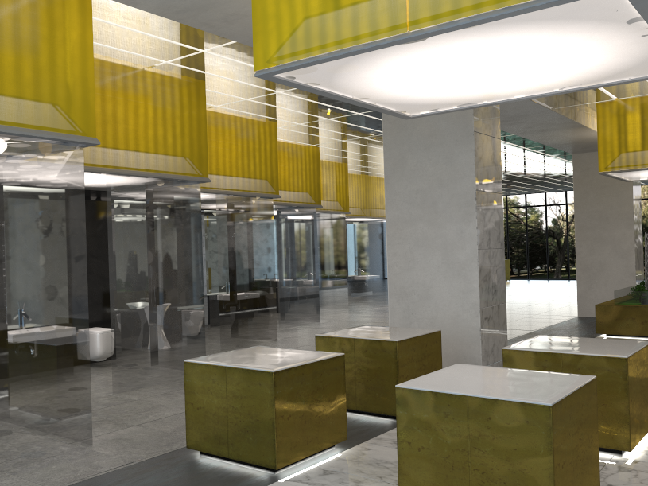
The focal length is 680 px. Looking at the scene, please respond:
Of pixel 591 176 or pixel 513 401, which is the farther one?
pixel 591 176

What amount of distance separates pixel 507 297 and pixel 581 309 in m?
9.12

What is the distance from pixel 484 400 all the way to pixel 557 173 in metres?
33.1

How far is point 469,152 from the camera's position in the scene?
1261 centimetres

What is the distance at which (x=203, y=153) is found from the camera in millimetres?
13466

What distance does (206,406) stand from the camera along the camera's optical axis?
7.78 meters

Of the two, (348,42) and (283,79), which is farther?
(283,79)

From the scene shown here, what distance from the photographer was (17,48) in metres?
7.27

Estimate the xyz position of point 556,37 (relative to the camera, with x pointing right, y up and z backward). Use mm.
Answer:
(1876, 1719, -6416)

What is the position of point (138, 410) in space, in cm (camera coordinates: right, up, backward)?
(-283, -261, -1020)

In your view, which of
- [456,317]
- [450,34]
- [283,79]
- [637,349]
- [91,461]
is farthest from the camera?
[456,317]

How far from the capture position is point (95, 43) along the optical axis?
10610 mm

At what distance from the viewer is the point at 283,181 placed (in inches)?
853

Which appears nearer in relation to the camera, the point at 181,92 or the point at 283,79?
the point at 283,79

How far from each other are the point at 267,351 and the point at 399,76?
3639 mm

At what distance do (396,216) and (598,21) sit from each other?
7353mm

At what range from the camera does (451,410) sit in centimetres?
638

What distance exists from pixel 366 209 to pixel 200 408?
26068 millimetres

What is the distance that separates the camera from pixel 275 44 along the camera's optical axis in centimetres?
655

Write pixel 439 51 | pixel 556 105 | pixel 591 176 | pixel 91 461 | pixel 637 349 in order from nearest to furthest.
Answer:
pixel 439 51 → pixel 91 461 → pixel 637 349 → pixel 556 105 → pixel 591 176

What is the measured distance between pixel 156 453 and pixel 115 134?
5842 mm

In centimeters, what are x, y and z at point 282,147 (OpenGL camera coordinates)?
(-129, 299, -2171)

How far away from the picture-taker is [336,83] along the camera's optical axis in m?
7.34
